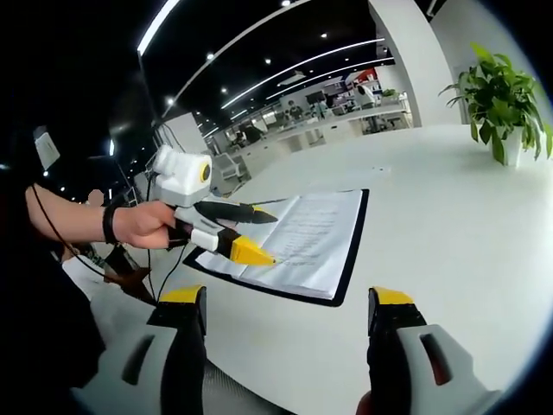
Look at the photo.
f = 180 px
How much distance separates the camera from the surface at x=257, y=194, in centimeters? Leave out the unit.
74.0
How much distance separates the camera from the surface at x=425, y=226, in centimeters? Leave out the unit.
24.7
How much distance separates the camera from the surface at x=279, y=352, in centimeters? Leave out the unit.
18.1
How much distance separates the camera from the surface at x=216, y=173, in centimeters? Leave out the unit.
363.4
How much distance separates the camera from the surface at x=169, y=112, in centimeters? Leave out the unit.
362.2
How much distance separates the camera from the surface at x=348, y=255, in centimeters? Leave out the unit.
27.9
